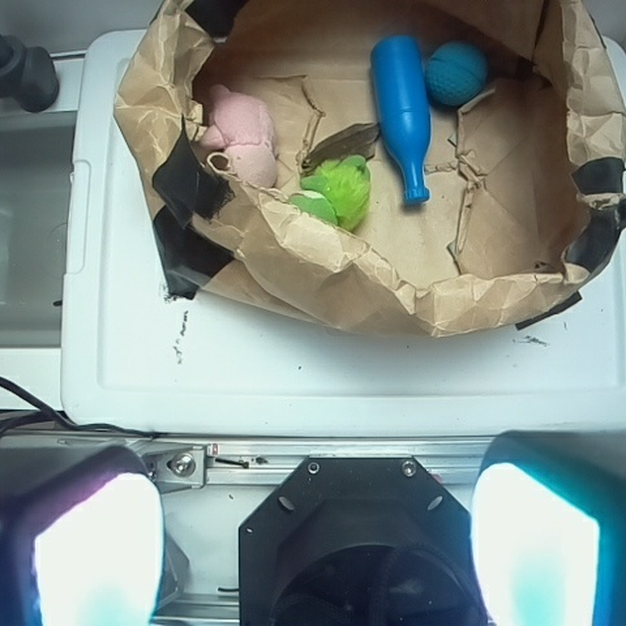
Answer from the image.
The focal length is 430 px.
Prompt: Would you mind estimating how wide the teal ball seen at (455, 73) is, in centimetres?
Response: 4.0 centimetres

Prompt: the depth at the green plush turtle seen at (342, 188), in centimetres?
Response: 25.8 centimetres

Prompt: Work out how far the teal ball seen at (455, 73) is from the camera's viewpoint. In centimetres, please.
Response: 26.7 centimetres

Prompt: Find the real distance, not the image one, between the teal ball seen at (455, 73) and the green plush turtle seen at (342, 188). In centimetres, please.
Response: 10.8 centimetres

